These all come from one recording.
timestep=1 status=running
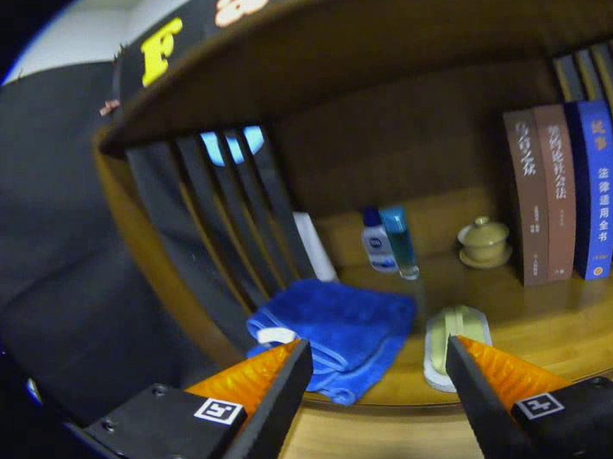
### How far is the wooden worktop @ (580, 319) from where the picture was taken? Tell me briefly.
0.185 metres or so.

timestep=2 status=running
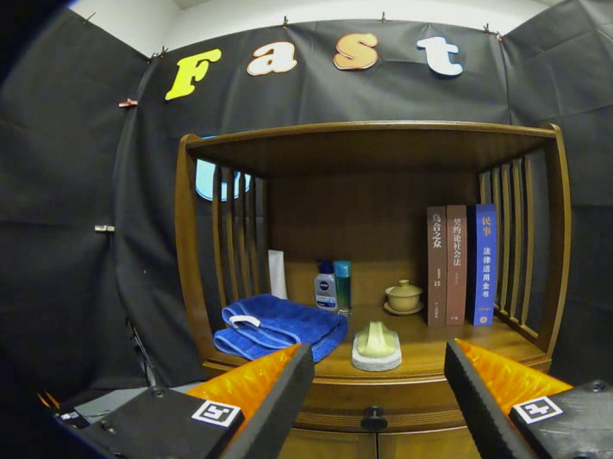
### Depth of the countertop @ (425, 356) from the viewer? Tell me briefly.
Approximately 0.366 metres.

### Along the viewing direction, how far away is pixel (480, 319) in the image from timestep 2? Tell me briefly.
I'd estimate 0.430 metres.

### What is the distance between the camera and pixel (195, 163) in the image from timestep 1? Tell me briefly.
Somewhere near 0.366 metres.

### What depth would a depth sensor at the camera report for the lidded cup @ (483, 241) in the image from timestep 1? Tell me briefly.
Roughly 0.343 metres.

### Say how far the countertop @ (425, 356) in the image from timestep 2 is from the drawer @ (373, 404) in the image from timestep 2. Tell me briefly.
Approximately 0.122 metres.

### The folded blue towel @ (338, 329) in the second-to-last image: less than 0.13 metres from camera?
Nope.

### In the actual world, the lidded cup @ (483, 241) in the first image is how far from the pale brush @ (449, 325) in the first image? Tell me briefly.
It's about 0.177 metres.

